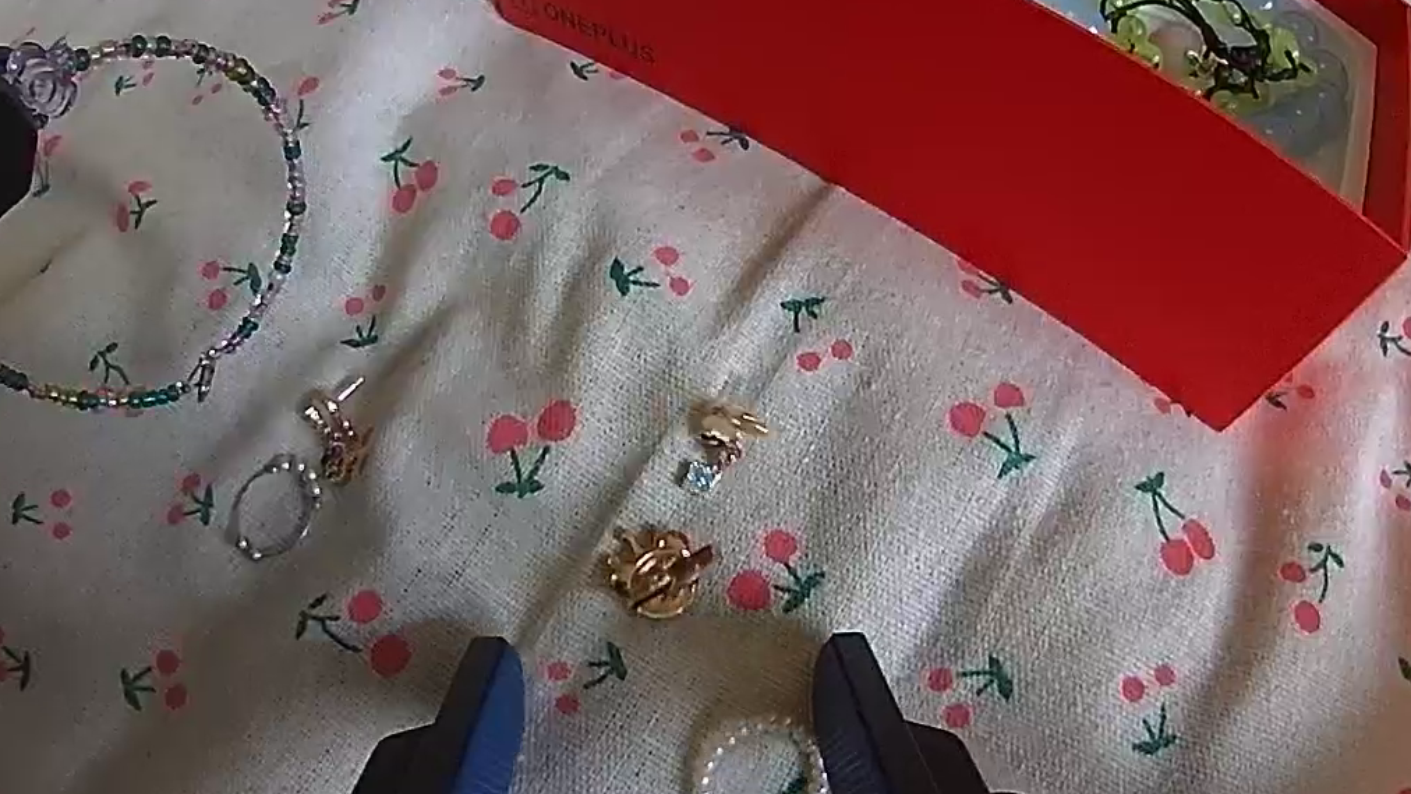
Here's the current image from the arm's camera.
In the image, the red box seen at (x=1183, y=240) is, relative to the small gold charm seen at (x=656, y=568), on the right.
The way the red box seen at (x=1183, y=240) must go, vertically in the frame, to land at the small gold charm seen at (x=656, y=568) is down.
